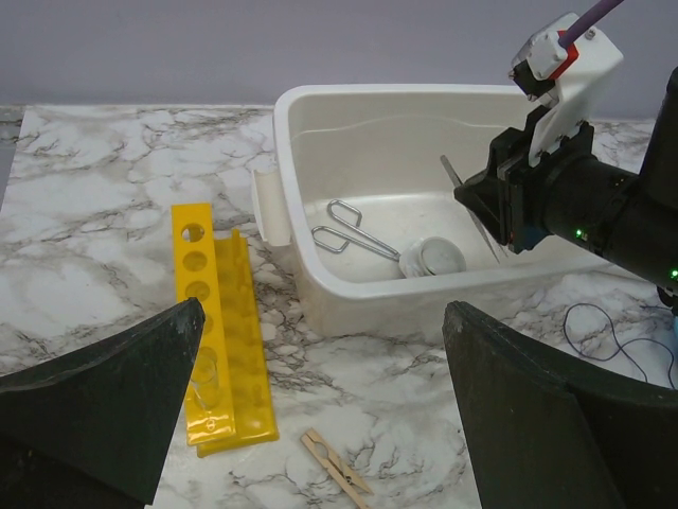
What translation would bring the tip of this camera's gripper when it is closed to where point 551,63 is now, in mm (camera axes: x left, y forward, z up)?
(-127, 86, 131)

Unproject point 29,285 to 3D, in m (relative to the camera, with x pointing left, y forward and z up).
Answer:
(0.338, 0.443, -0.028)

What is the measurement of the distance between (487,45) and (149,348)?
25.61 inches

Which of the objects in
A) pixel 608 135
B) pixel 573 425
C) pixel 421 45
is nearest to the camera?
pixel 573 425

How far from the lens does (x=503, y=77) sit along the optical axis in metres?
0.660

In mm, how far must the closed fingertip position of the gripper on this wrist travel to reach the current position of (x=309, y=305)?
280

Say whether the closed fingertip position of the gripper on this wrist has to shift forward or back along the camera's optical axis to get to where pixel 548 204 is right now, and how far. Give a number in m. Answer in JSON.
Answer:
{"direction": "forward", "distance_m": 0.135}

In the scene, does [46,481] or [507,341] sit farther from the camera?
[507,341]

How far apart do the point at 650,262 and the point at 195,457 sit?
407 mm

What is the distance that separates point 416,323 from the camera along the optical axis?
504 mm

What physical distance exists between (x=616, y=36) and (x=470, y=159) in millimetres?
328

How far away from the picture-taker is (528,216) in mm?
299

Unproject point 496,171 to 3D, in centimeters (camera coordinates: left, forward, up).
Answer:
(-11.4, 30.6, 6.5)

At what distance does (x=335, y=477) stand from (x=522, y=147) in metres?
0.346

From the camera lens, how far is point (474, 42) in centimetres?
59.3

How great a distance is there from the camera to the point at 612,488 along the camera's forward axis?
6.2 cm

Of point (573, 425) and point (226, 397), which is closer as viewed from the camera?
point (573, 425)

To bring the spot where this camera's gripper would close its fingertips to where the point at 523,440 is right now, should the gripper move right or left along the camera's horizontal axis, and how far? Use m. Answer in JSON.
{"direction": "right", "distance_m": 0.044}

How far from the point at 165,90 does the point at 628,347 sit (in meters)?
0.730

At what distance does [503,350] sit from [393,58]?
590 millimetres

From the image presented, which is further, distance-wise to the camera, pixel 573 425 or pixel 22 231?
pixel 22 231

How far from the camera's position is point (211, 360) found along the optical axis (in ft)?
1.172

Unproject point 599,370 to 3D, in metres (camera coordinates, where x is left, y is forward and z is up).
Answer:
(-0.054, 0.086, -0.023)

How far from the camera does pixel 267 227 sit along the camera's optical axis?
0.363 meters

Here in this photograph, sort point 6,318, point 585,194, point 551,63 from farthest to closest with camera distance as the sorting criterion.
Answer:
point 6,318
point 585,194
point 551,63

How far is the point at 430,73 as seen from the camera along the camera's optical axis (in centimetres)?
63.1

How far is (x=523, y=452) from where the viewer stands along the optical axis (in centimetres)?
8.5
